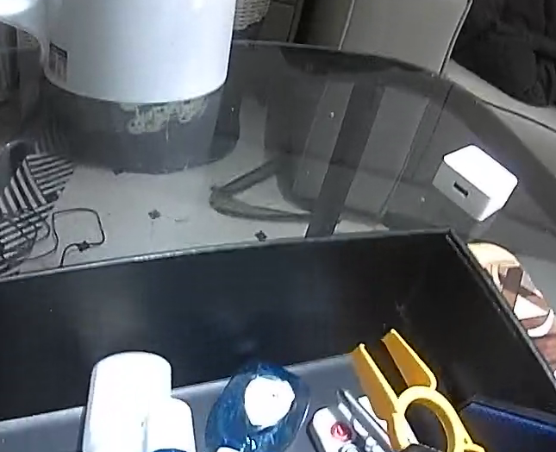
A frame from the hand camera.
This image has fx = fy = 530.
Which has more distance from the camera: the spot at x=89, y=384 or the spot at x=159, y=13? The farther one is the spot at x=159, y=13.
For the log: distance between the spot at x=159, y=13 and the spot at x=11, y=185? No need to be exact. roughly 151 mm
camera to the spot at x=121, y=52 distance pls
No need to be exact. The depth is 340 mm.
